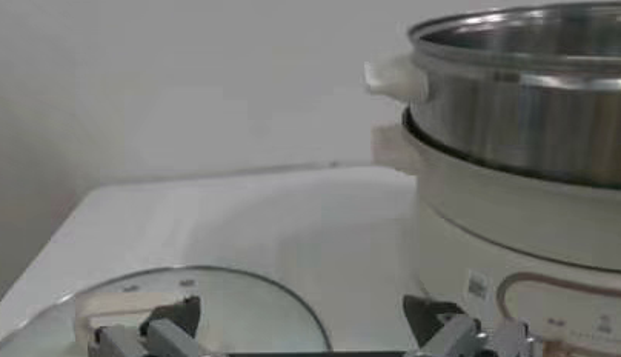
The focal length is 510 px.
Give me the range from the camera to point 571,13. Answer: About 48.8 cm.
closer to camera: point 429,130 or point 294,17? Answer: Point 429,130.
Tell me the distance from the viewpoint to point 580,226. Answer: About 30.9 cm.
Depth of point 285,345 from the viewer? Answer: About 39.9 cm.
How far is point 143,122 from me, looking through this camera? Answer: About 70.6 cm.
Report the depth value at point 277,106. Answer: About 70.8 cm.
